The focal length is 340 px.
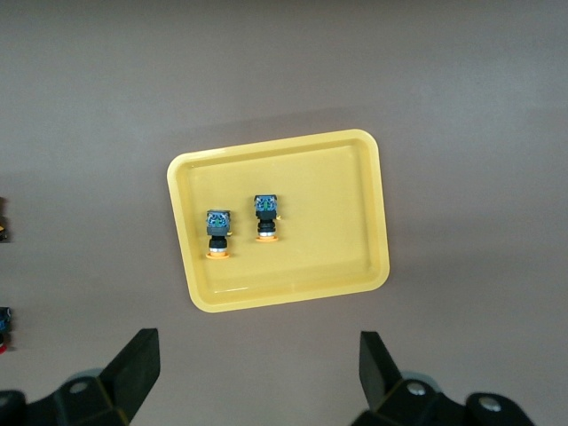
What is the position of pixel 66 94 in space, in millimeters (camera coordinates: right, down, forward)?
(-351, -192, 543)

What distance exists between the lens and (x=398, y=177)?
0.571 m

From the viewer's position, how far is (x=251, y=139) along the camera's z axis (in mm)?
558

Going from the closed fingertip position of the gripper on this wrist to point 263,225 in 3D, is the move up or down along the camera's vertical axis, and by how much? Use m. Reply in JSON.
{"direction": "up", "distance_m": 0.041}

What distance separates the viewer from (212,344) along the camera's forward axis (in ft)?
2.005

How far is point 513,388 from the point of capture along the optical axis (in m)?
0.630

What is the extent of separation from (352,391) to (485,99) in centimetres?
55.6

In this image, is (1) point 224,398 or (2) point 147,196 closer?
(2) point 147,196

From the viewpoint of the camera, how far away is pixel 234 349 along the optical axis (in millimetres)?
613

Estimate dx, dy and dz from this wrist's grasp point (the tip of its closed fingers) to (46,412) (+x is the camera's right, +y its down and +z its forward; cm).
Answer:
(-6.0, -0.1, -6.3)

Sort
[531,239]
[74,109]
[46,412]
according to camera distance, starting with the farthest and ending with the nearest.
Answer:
[531,239] → [74,109] → [46,412]

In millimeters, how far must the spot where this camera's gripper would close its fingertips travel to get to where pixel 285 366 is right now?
503

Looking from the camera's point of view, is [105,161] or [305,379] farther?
[305,379]

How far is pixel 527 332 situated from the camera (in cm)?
61.5

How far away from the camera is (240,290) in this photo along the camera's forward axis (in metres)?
0.596

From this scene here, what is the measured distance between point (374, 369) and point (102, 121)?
1.895 feet

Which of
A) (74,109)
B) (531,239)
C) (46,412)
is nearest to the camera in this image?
(46,412)

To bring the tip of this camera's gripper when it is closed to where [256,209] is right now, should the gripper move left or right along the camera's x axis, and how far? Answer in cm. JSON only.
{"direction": "left", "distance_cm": 3.7}

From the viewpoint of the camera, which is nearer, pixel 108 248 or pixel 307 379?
pixel 108 248

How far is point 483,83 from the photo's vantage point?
550 mm

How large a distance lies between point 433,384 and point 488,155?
0.421 meters

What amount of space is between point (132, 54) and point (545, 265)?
0.778m

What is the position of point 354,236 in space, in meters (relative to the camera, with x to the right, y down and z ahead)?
(0.116, 0.038, 0.586)

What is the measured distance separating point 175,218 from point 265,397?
36.6 centimetres

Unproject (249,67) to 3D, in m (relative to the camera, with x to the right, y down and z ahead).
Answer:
(-0.058, -0.232, 0.541)

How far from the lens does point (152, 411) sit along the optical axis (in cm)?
62.9

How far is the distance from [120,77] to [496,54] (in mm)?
601
